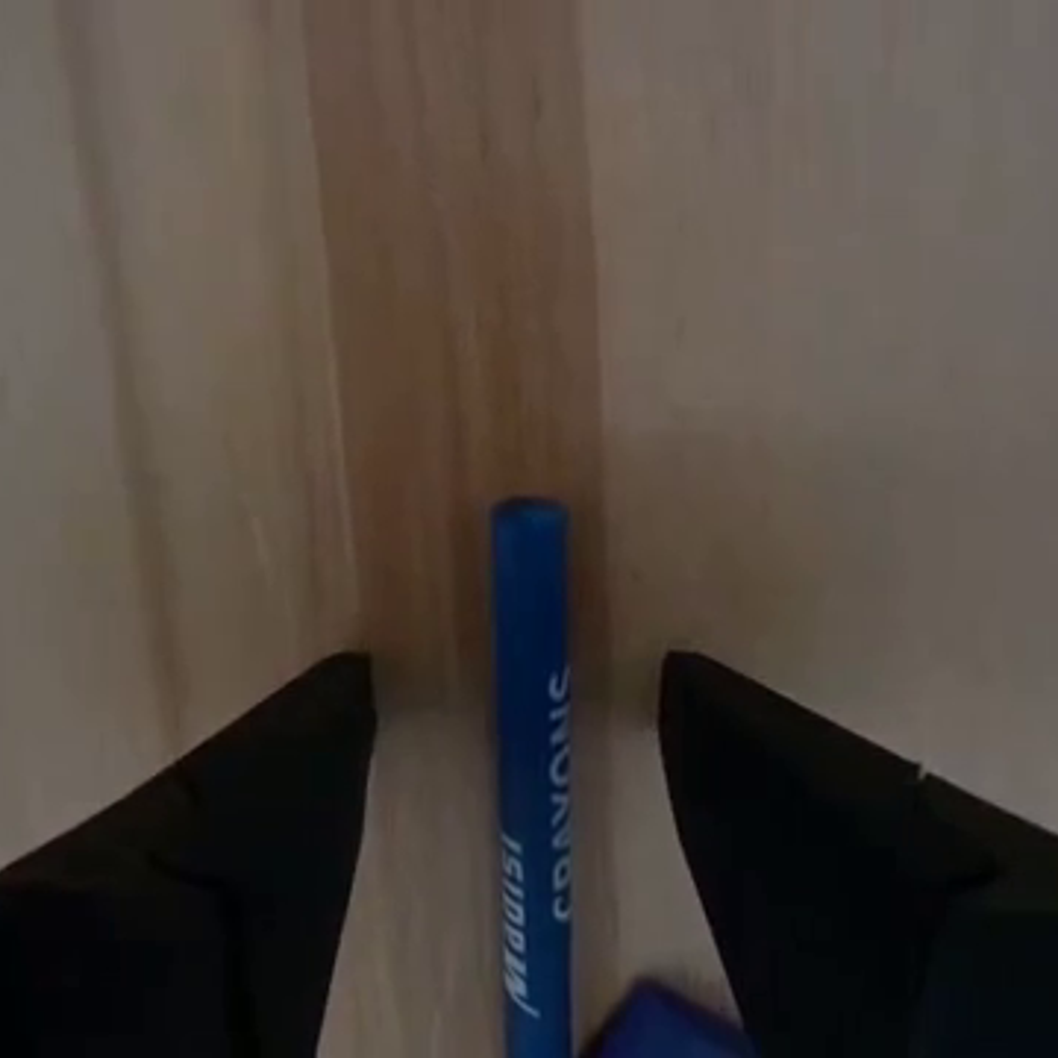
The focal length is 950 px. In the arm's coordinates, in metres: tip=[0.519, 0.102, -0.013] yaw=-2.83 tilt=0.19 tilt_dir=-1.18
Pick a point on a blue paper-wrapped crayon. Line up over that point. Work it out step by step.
Blue paper-wrapped crayon: at (533, 733)
Going straight down, the gripper lands at: (531, 703)
Offset right in the image ≈ 0.000 m
Offset up in the image ≈ 0.000 m
Image right, in the arm's axes = (cos(yaw), sin(yaw)) = (cos(-2.83), sin(-2.83)) = (-0.952, -0.307)
Image up, in the arm's axes = (-sin(yaw), cos(yaw)) = (0.307, -0.952)
Move = offset right * image right + offset up * image up = 0.000 * (-0.952, -0.307) + 0.000 * (0.307, -0.952) = (0.000, 0.000) m
Goal = tip + move = (0.519, 0.102) + (0.000, 0.000) = (0.519, 0.102) m
Length of the move = sqrt(0.000^2 + 0.000^2) = 0.000 m
Lined up before the move (within 0.02 m)? 0.000 < 0.02, so yes
